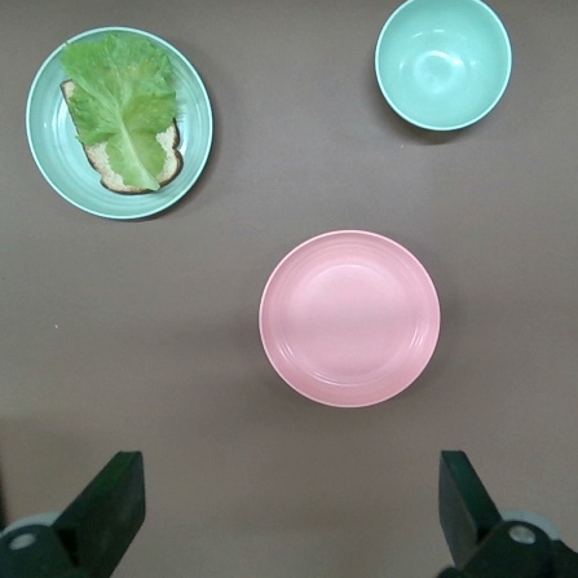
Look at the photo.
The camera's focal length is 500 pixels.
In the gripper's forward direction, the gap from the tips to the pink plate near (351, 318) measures 0.404 m.
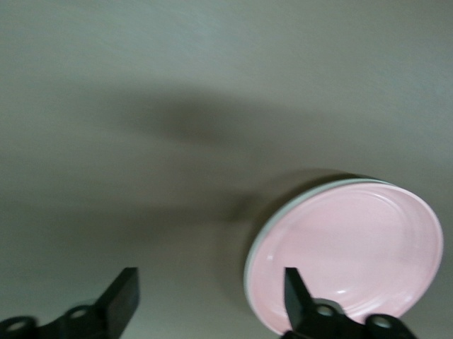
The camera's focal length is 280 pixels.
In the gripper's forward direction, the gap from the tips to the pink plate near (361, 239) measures 0.117 m.
